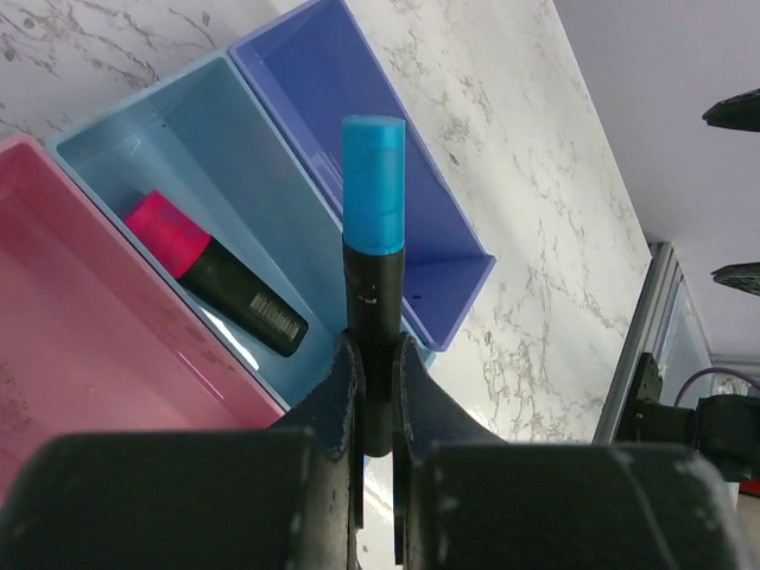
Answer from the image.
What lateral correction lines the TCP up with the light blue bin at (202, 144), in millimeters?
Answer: Left by 85 mm
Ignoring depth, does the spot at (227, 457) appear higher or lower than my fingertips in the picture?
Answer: Lower
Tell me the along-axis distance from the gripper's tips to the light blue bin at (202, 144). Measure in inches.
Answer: Approx. 4.4 in
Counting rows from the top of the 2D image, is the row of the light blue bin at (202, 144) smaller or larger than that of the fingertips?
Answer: Smaller
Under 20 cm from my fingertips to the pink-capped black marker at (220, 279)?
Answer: Yes
